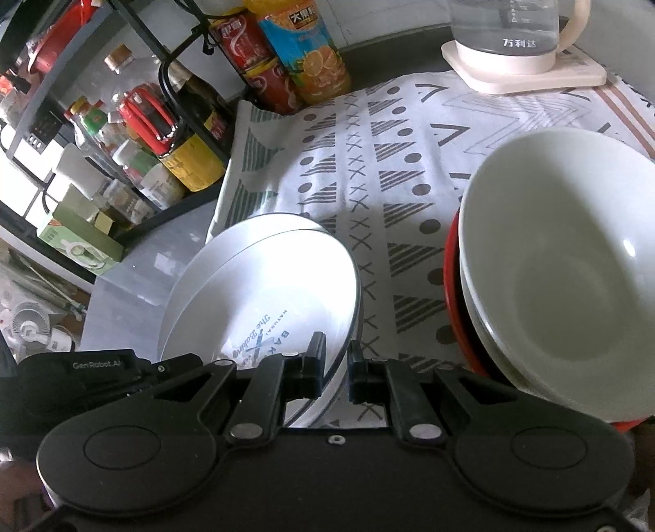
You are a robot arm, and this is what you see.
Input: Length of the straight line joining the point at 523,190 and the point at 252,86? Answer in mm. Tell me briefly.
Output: About 406 millimeters, straight-line.
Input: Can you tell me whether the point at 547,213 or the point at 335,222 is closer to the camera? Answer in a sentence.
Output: I'd say the point at 547,213.
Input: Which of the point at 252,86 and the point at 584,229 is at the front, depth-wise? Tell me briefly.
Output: Should be the point at 584,229.
